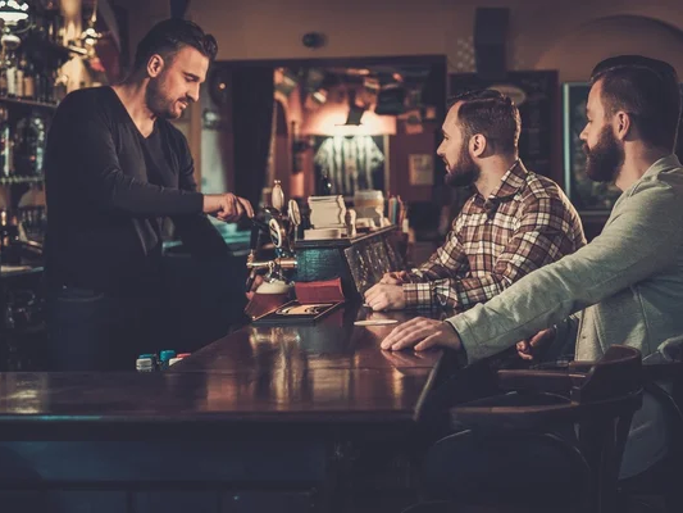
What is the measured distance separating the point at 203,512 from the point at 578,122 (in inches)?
293

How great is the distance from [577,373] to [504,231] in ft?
4.94

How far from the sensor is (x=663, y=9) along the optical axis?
8504 mm

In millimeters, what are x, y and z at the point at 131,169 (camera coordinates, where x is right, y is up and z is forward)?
(-667, 275, 3468)

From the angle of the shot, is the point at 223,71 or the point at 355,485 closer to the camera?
the point at 355,485

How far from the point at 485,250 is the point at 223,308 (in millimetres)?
1320

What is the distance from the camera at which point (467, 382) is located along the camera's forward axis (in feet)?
11.7

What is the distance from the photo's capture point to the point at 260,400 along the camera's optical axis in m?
1.84

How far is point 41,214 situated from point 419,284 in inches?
153

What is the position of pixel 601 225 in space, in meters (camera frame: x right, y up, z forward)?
(2.03, 0.24, 8.52)

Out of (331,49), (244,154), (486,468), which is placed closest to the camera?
(486,468)

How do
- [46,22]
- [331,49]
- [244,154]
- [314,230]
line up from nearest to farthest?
[314,230] → [46,22] → [331,49] → [244,154]

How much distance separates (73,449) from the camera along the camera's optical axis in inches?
72.3

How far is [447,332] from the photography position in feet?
7.92

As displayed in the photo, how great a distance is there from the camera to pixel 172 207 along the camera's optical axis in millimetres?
3300

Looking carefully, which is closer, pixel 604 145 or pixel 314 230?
pixel 604 145

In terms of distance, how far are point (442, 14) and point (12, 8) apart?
159 inches

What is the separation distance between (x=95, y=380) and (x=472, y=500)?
0.85 metres

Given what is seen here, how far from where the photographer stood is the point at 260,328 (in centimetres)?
307

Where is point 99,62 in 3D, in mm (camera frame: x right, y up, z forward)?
(-1825, 1463, 8231)

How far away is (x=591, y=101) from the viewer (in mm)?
2816

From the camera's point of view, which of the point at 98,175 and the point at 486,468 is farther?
the point at 98,175

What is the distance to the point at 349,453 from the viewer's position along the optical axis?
6.00ft
